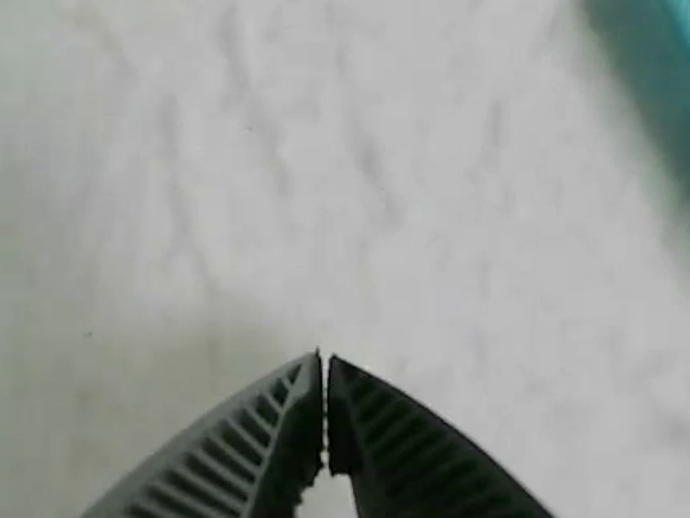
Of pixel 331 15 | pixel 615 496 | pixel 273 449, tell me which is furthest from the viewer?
pixel 331 15

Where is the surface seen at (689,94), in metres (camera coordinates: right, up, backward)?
(0.087, 0.042, -0.181)

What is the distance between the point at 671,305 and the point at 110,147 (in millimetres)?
152

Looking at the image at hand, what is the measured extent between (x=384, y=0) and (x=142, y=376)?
0.397ft

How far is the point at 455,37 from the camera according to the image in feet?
0.647

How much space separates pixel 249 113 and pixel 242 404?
104 millimetres

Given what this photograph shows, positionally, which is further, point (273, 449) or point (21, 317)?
point (21, 317)

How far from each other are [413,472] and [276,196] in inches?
4.06

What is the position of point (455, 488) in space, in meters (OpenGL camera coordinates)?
(0.015, -0.031, -0.100)

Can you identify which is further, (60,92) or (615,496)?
(60,92)

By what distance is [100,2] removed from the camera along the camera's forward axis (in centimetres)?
21.8

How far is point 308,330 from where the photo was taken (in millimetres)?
181

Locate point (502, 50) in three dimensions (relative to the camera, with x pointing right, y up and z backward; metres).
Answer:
(0.042, 0.056, -0.194)

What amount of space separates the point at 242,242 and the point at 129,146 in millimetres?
45

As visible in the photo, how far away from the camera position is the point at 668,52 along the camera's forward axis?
185 millimetres

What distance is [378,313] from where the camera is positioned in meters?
0.180

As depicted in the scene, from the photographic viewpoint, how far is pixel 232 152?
0.648 feet

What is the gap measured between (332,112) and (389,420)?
104 millimetres

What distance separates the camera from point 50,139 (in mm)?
208

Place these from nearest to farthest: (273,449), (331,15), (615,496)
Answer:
1. (273,449)
2. (615,496)
3. (331,15)

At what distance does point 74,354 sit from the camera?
0.622 ft

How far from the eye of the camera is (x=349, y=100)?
196mm
